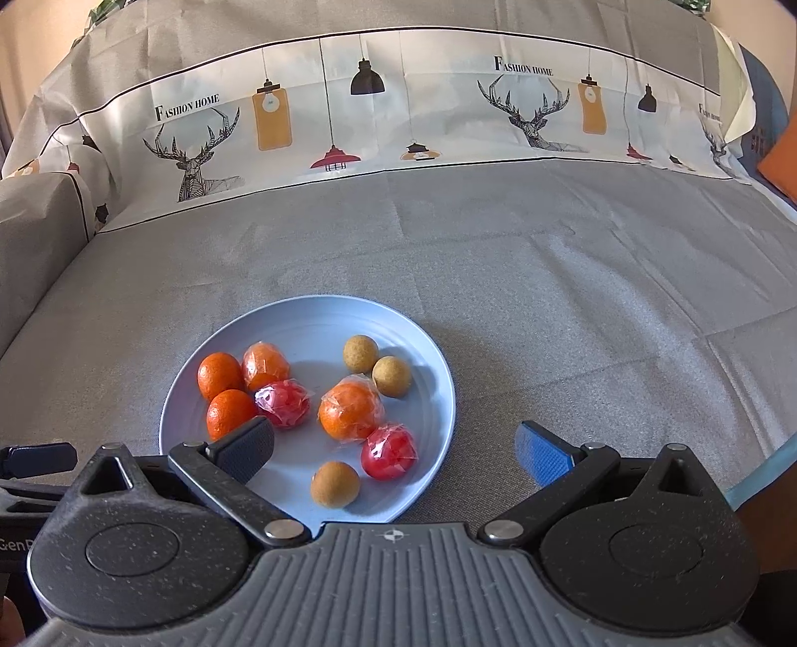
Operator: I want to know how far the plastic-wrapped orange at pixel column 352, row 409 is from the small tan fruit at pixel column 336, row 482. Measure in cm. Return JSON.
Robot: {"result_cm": 4.3}
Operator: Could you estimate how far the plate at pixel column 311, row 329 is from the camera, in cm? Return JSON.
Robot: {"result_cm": 29.3}
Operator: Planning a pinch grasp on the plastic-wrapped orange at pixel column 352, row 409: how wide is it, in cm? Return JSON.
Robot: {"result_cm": 3.9}
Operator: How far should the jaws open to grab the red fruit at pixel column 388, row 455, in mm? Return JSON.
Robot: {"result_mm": 31}
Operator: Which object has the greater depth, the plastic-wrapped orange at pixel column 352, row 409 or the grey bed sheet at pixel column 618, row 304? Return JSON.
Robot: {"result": "grey bed sheet"}
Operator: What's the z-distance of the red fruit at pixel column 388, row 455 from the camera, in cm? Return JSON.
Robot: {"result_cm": 19.8}
